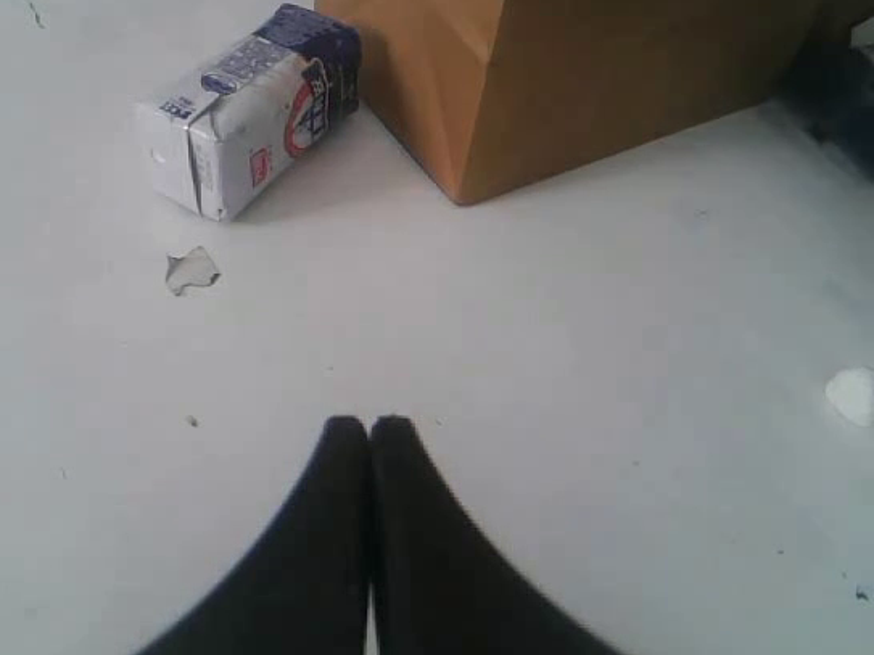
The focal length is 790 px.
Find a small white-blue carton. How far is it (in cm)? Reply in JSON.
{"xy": [247, 132], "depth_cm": 30.6}
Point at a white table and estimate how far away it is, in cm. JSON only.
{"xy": [618, 428], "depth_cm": 27.2}
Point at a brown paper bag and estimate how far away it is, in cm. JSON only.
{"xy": [601, 24], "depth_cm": 30.4}
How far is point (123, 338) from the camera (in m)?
0.283
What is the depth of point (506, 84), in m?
0.302
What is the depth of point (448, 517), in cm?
8.8
